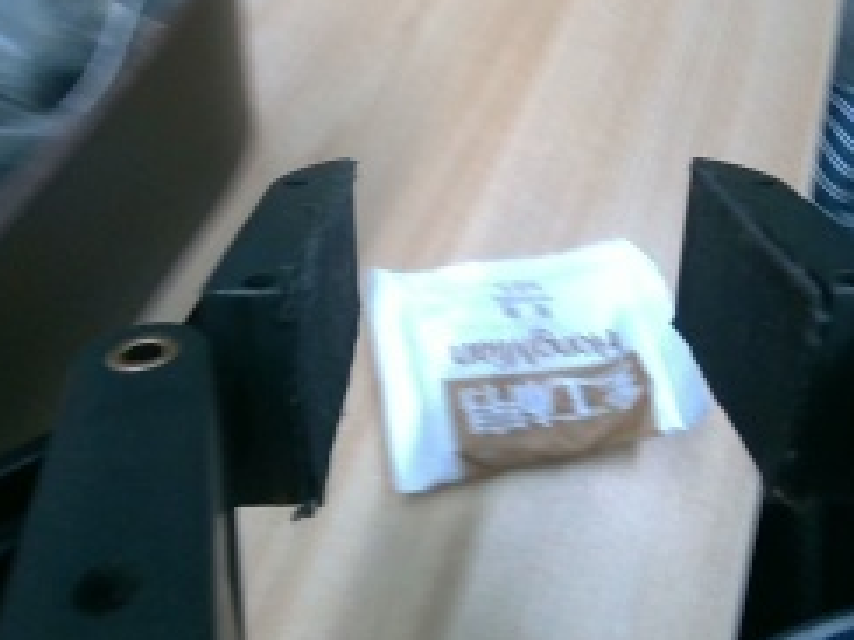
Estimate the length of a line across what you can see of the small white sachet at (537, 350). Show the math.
Actual span ≈ 4.6 cm
Edge pixels: (523, 261), (554, 458)
Span in pixels = √((554 − 523)² + (458 − 261)²) = 199 px
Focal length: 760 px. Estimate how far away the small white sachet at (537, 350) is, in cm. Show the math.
Distance from the camera = focal length × actual span ÷ span in pixels = 760 × 4.6 ÷ 199 = 17.6 cm
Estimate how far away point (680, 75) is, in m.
0.22
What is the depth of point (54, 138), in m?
0.11
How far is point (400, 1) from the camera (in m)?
0.22
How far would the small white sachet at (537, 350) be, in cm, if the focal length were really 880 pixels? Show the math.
Distance from the camera = focal length × actual span ÷ span in pixels = 880 × 4.6 ÷ 199 = 20.3 cm
